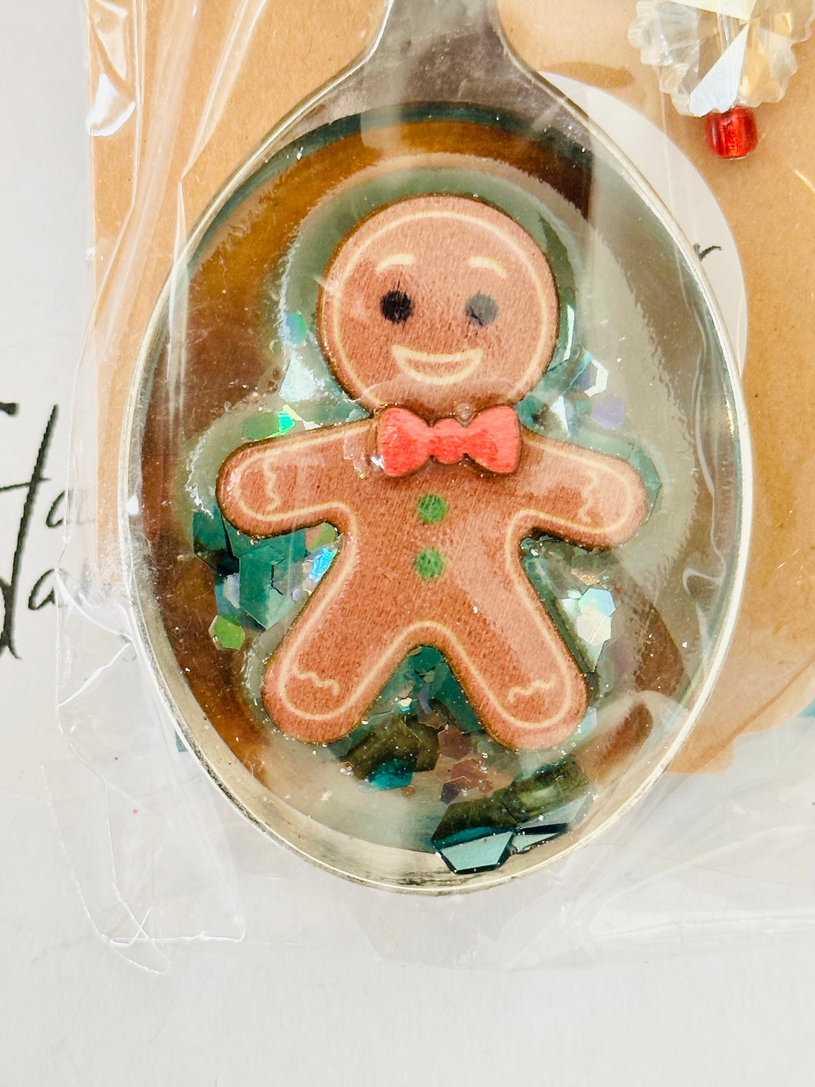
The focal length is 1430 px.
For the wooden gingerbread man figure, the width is 2.6 cm.
